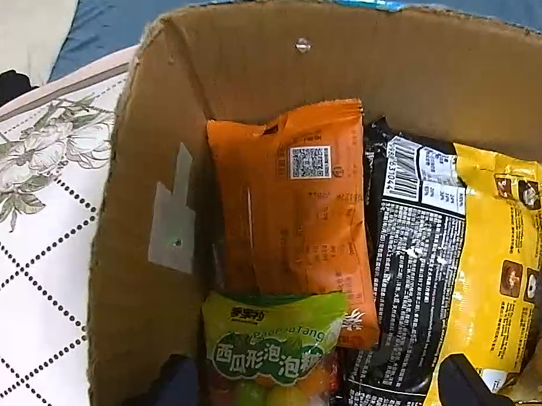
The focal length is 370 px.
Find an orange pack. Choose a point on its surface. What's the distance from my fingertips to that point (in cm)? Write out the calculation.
Where the fingertips would meet: pixel (311, 352), depth ≈ 13.1 cm
Orange pack: pixel (291, 174), depth ≈ 14.7 cm
Forward = object depth − fingertip depth = 14.7 − 13.1 = 1.6 cm
Right of the fingertips ≈ -0.8 cm
Down from the fingertips ≈ -6.8 cm
Total distance = √(forward² + right² + down²) = √(1.6² + (-0.8)² + (-6.8)²) = 7.0 cm
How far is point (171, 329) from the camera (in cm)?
13.3
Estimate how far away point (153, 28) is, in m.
0.093
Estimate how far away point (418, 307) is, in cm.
15.2
